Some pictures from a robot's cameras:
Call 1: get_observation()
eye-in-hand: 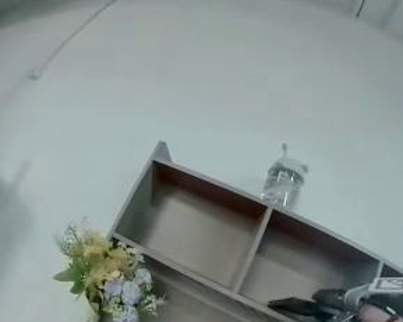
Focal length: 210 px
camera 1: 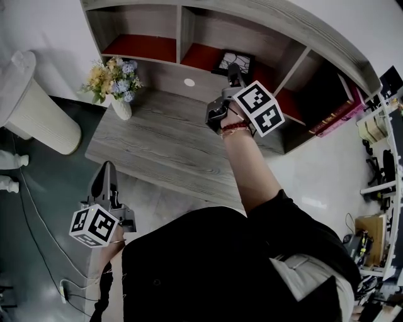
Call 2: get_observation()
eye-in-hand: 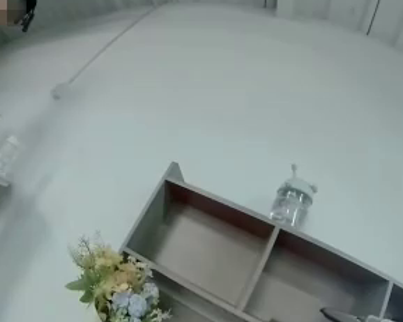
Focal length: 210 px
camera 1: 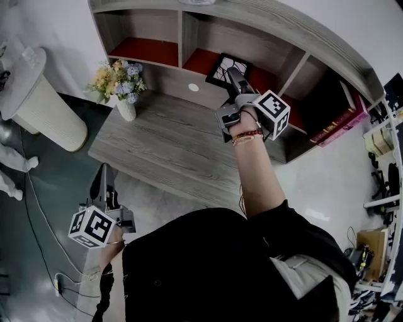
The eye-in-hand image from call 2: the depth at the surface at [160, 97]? about 943mm
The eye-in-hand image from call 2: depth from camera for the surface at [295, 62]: about 1007mm
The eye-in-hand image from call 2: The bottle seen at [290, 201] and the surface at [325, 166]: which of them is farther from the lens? the surface at [325, 166]
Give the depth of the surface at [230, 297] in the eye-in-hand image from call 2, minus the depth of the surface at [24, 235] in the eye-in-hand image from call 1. -99mm
